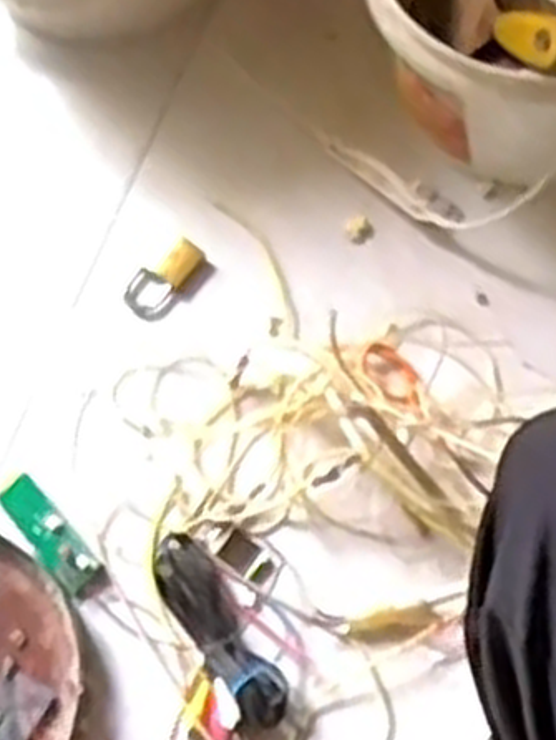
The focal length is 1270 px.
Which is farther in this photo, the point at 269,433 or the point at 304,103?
the point at 304,103

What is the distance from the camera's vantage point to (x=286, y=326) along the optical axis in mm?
834

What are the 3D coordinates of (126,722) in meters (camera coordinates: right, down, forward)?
(-0.084, 0.198, 0.762)

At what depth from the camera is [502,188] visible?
0.854 metres

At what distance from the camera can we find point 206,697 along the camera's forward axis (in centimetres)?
75.0

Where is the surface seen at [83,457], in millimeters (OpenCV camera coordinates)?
(-119, 52, 814)

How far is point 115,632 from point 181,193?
0.293 meters

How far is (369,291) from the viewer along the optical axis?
0.837 m

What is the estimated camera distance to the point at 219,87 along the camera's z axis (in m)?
0.895

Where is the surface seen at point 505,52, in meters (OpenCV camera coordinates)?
(0.135, -0.189, 0.734)

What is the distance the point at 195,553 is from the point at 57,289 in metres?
0.205

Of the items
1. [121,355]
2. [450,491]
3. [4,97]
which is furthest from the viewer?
[4,97]

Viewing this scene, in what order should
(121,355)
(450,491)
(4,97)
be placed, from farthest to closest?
(4,97) → (121,355) → (450,491)

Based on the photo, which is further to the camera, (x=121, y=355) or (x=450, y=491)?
(x=121, y=355)

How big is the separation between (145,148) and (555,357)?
0.320 metres

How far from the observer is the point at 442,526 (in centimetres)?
75.1

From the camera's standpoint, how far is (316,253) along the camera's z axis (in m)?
0.852

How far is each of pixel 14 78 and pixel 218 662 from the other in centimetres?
44.6

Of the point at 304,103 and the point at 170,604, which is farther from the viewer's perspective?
the point at 304,103

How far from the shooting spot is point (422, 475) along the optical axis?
0.729m

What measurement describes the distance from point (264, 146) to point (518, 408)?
0.259 m

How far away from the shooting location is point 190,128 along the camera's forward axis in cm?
89.3

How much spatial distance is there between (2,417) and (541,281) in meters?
0.357
